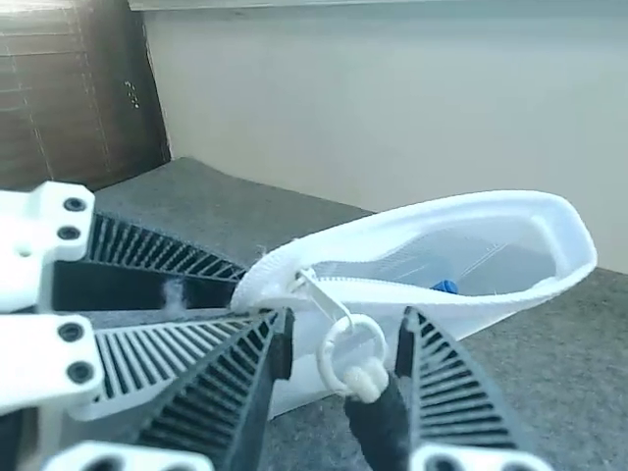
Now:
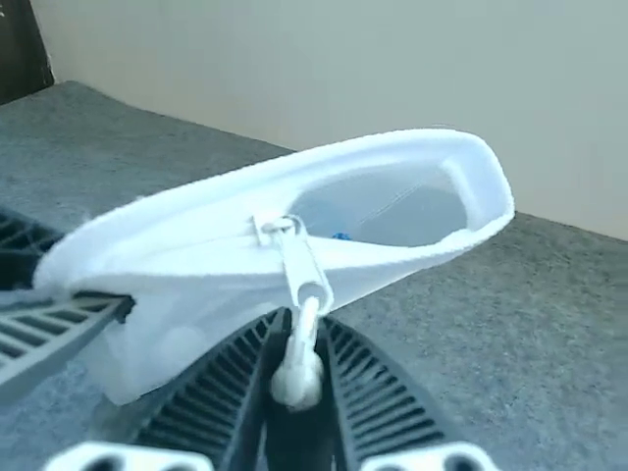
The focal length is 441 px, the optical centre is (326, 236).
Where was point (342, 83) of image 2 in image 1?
[424, 153]
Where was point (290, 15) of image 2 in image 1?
[377, 97]
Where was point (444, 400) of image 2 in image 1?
[536, 451]
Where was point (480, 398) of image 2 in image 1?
[576, 452]
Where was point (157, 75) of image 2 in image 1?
[260, 151]
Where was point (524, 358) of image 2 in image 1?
[620, 415]
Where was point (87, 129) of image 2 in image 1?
[202, 198]
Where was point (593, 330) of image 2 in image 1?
out of view
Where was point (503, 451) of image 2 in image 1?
out of view
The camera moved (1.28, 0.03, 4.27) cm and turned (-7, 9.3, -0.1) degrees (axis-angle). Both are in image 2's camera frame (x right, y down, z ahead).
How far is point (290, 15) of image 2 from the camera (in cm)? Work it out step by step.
Match in image 1: (377, 97)
Lens distortion: small
Corrected for the turn = (377, 97) rotated by (7, -9.3, 0.1) degrees = (306, 36)
Shift in y = 36 - 15 = 21 px
Pixels from centre = 36 - 236 = -200 px
Depth = (focal length · move down - pixels from centre · move ahead) / shift = (441 · 0.03 - (-200) · 4.27) / 21 = (13.23 - (-854)) / 21 = 867.23 / 21 = 41.3 cm
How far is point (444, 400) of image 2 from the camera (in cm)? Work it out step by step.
Match in image 1: (536, 451)
Lens distortion: small
Corrected for the turn = (536, 451) rotated by (7, -9.3, 0.1) degrees = (446, 378)
Shift in y = 378 - 400 = -22 px
Pixels from centre = 378 - 236 = 142 px
Depth = (focal length · move down - pixels from centre · move ahead) / shift = (441 · 0.03 - 142 · 4.27) / (-22) = (13.23 - 606.34) / (-22) = -593.11 / (-22) = 27.0 cm
